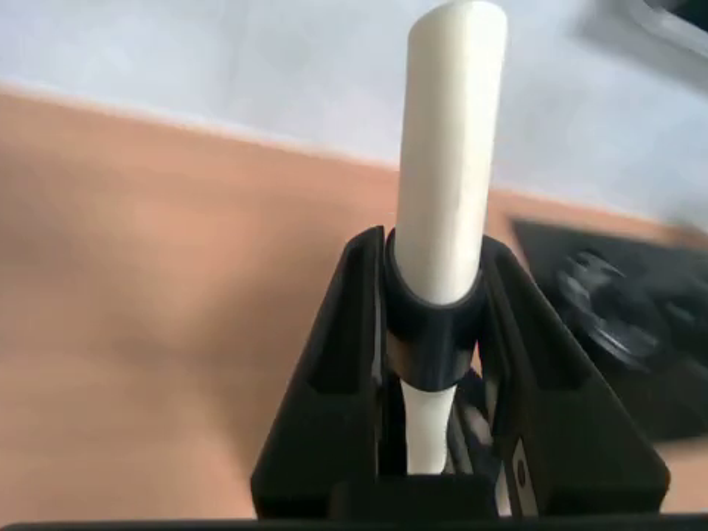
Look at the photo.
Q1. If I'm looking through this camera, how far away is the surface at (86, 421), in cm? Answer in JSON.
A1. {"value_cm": 44}

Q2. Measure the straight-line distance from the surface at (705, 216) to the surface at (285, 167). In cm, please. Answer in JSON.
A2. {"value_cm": 81}

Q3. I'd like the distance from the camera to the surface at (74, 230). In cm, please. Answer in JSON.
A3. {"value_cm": 53}

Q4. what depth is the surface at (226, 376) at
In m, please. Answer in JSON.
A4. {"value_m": 0.51}

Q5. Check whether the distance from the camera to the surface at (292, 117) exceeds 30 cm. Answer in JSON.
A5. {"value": true}

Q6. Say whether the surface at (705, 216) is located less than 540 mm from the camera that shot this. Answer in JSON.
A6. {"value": false}

